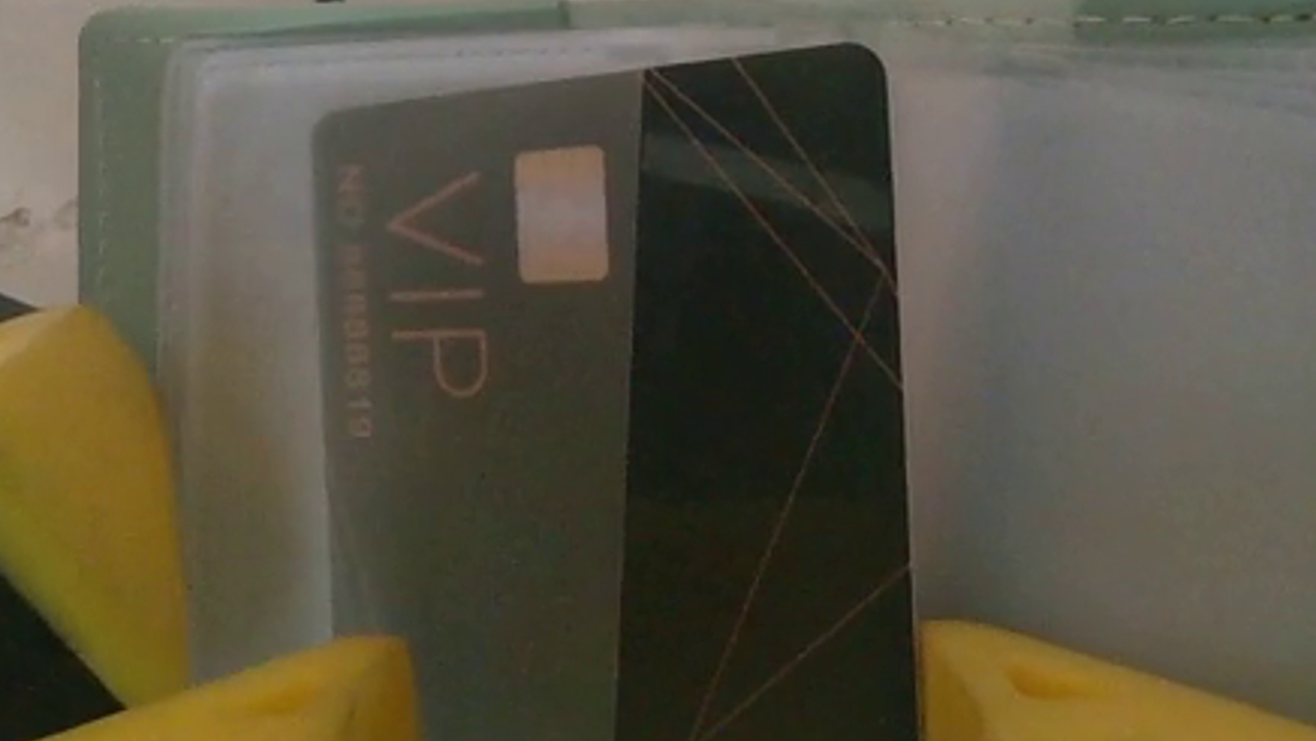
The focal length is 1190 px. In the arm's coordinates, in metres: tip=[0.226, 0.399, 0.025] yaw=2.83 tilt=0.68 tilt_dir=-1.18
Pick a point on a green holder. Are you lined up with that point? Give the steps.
Green holder: pixel (269, 19)
Where the gripper would land, going straight down: (675, 682)
Error right in the image: about -0.049 m
Error up in the image: about 0.061 m
Image right, in the arm's axes = (cos(yaw), sin(yaw)) = (cos(2.83), sin(2.83)) = (-0.952, 0.307)
Image up, in the arm's axes = (-sin(yaw), cos(yaw)) = (-0.307, -0.952)
Move = error right * image right + error up * image up = -0.049 * (-0.952, 0.307) + 0.061 * (-0.307, -0.952) = (0.028, -0.073) m
Goal = tip + move = (0.226, 0.399) + (0.028, -0.073) = (0.254, 0.326) m
Length of the move = sqrt(0.028^2 + (-0.073)^2) = 0.078 m
Lined up (within 0.02 m)? 0.078 >= 0.02, so no
